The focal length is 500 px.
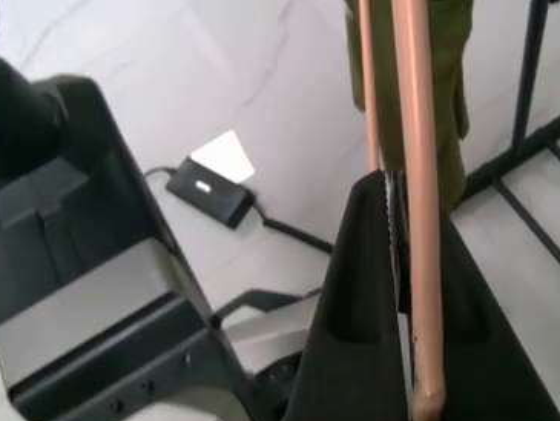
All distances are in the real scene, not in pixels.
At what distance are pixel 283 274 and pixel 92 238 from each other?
0.71 m

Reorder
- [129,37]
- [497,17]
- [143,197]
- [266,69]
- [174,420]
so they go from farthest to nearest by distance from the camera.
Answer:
[129,37] → [266,69] → [497,17] → [143,197] → [174,420]

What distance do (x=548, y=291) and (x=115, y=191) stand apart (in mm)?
828

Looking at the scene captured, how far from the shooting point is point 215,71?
141.0 centimetres

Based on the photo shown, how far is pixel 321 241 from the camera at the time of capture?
110.8 cm

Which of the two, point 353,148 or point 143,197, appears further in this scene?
point 353,148

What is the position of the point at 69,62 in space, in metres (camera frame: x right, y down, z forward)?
(-0.634, -0.454, 1.607)

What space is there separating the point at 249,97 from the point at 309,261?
0.49 metres

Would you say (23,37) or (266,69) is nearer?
(266,69)

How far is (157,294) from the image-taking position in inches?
15.53

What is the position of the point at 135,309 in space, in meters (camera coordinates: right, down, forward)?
(-0.106, 0.074, 0.394)

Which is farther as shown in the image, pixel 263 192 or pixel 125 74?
pixel 125 74

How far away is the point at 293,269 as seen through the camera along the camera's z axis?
1.11 meters

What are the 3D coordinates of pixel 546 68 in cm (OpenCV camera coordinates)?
(62.4, -33.3, 108.2)

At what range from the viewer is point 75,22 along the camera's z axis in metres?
1.67

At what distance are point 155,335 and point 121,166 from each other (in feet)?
0.51

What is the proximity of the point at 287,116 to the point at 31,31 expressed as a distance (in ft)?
3.25

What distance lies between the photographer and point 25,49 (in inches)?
66.60

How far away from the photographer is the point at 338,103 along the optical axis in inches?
48.73

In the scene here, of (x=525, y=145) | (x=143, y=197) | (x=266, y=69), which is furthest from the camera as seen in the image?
(x=266, y=69)

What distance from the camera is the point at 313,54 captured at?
1.32m

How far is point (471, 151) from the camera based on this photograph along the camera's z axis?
1.07 meters

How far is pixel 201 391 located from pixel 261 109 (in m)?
1.01
